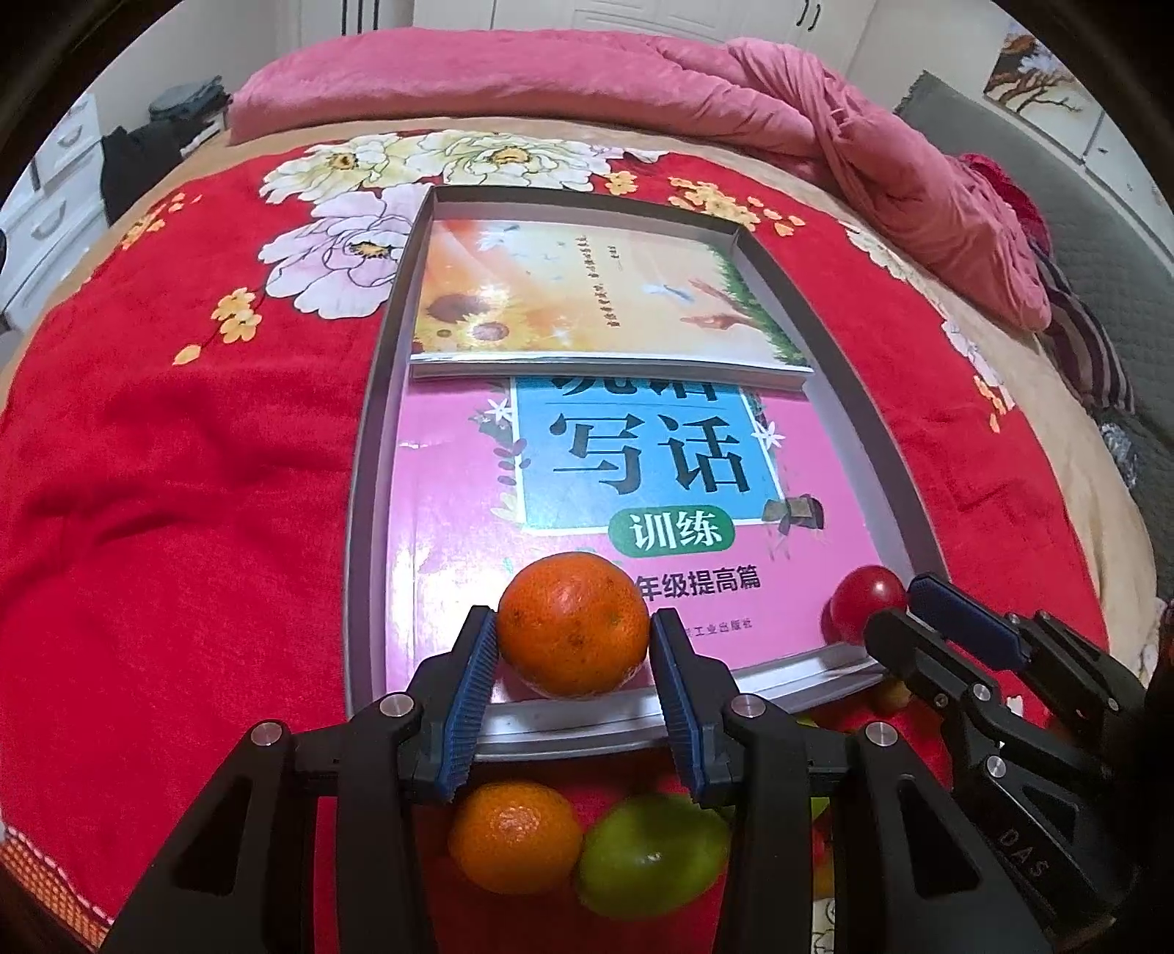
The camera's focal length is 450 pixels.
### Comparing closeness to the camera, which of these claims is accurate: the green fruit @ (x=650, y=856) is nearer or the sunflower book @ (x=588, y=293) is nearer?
The green fruit is nearer.

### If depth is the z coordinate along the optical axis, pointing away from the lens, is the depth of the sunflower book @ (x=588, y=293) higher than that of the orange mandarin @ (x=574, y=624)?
Yes.

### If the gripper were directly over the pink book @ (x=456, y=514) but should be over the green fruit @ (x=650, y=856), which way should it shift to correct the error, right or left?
Right.

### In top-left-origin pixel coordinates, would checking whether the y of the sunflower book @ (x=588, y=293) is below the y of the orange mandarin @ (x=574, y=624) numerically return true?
Yes.

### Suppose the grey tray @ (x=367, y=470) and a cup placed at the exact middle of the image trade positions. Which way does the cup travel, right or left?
Left.

